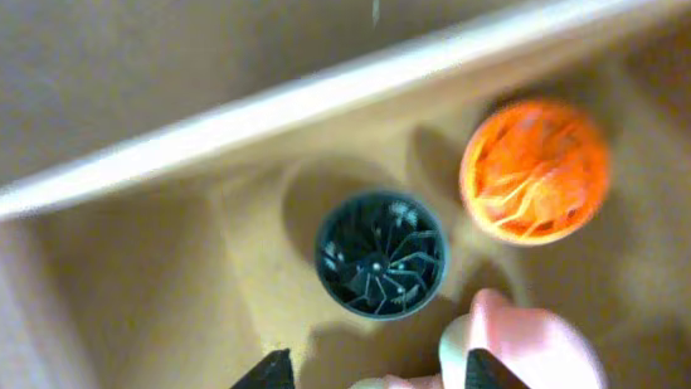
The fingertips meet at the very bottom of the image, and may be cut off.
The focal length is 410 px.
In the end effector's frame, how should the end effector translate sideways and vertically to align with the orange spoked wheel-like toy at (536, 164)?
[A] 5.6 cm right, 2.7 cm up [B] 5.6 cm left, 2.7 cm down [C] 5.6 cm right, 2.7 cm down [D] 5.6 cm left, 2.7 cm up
A

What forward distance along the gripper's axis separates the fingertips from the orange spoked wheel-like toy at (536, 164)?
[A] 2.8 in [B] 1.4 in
A

